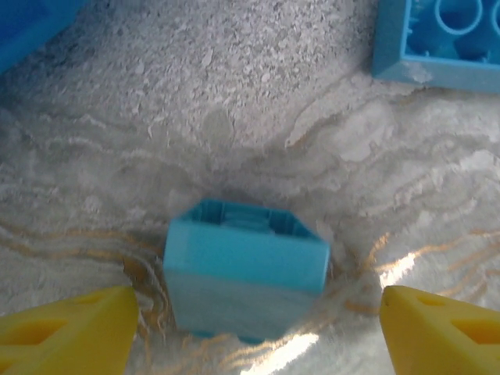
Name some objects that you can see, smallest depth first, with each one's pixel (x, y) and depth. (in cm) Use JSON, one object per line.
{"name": "blue toy block", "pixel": [250, 273], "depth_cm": 5.9}
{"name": "blue toy block", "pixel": [447, 44], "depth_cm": 8.9}

